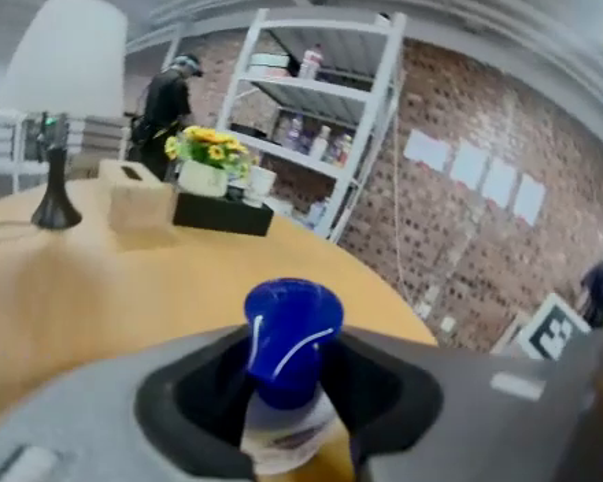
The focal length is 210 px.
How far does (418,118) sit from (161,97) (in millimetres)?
1925

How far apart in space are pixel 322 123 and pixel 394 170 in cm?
67.7

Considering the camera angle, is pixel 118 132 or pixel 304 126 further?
pixel 118 132

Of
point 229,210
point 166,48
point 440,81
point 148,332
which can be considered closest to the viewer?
point 148,332

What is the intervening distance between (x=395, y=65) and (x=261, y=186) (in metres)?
1.316

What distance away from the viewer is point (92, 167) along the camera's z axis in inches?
64.90

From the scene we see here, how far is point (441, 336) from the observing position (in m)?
1.451

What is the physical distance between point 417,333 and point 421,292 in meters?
1.248

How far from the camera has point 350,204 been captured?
153.6 cm

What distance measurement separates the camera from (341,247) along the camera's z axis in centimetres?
165.1

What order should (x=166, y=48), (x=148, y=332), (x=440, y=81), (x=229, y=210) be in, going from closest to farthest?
(x=148, y=332), (x=229, y=210), (x=440, y=81), (x=166, y=48)

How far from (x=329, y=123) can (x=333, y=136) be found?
11.2 cm

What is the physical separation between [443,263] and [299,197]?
123.5 centimetres

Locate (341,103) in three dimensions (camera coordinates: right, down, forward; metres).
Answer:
(0.253, -0.800, 1.059)

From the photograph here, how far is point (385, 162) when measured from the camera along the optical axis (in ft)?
4.663

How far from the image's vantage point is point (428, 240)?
1406 mm

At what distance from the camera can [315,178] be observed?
1.645 m

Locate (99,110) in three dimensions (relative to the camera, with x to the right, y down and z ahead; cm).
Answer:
(-27.5, -17.7, 17.3)

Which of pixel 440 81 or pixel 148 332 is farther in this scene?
pixel 440 81

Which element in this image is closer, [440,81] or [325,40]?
[325,40]

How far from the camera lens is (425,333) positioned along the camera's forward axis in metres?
0.437

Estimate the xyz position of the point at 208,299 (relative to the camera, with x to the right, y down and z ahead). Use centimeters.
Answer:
(-13.2, 8.7, 27.8)

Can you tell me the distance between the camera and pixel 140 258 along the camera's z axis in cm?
27.4
